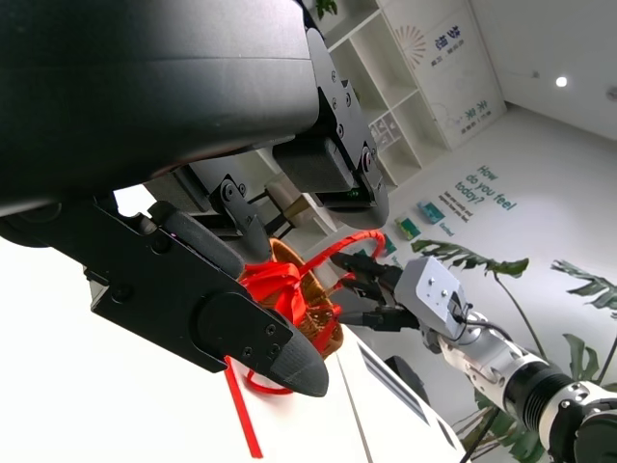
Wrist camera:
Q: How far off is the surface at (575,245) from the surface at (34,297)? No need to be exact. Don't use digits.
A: Eleven feet.
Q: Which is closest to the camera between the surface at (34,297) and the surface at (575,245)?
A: The surface at (34,297).
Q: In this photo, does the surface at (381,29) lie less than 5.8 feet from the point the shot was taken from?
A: No.
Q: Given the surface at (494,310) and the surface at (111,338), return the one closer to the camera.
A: The surface at (111,338).
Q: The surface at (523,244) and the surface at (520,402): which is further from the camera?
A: The surface at (523,244).
